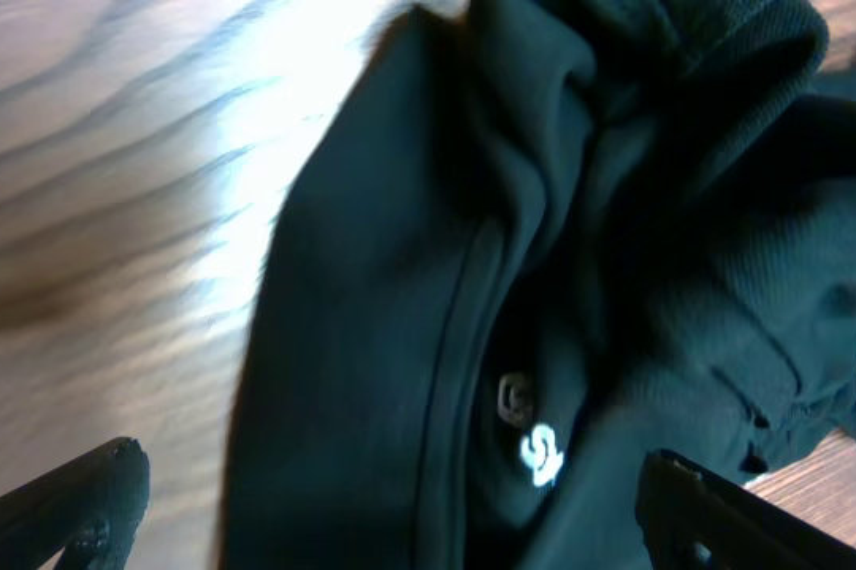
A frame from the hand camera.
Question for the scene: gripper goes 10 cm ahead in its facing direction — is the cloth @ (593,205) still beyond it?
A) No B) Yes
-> A
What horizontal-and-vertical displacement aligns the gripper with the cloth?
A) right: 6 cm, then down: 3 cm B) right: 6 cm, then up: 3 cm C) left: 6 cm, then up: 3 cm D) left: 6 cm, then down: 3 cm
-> B
